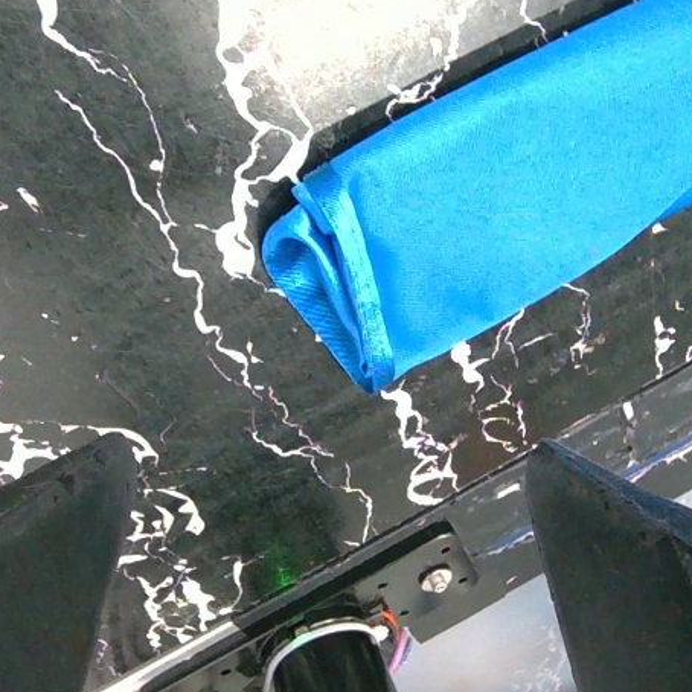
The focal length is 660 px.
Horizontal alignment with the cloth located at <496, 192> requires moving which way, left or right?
right

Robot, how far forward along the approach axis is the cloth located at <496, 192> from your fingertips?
4.0 inches

